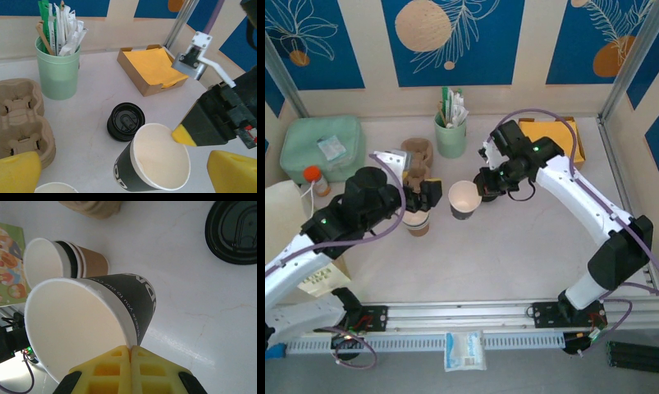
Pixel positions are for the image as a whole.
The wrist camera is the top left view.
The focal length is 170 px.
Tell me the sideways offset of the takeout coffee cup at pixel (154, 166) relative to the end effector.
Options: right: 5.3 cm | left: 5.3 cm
right: 5.3 cm
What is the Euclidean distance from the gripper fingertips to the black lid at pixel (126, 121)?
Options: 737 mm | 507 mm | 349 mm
349 mm
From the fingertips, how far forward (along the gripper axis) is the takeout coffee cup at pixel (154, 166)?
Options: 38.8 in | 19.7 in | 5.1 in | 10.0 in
5.1 in
